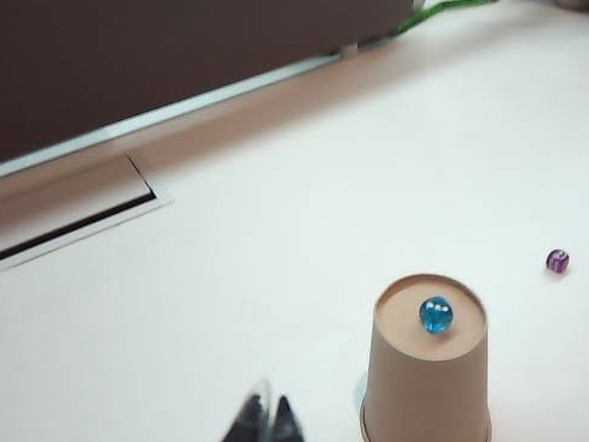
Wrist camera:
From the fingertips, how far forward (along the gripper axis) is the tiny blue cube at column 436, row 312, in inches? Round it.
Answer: 5 inches
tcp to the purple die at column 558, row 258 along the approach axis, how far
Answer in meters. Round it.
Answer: 0.25 meters
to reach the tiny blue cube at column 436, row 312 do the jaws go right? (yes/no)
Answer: Yes
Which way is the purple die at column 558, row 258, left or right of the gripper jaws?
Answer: Right
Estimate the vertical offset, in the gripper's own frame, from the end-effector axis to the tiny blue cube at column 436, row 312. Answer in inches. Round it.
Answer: Down: 3 inches
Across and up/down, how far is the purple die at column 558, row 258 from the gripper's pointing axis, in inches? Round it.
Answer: Right: 7 inches and down: 6 inches
